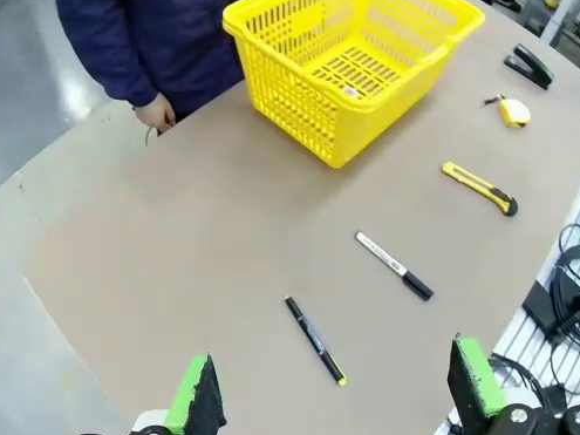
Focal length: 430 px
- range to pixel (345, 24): 74.3 cm
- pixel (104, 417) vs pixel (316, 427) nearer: Pixel (316, 427)
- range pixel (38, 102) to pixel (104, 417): 159.4 cm
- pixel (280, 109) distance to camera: 61.5 cm
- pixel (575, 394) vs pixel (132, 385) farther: Pixel (575, 394)
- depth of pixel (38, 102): 188.8 cm
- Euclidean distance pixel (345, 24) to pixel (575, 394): 83.7 cm
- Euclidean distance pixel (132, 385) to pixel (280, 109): 43.4 cm
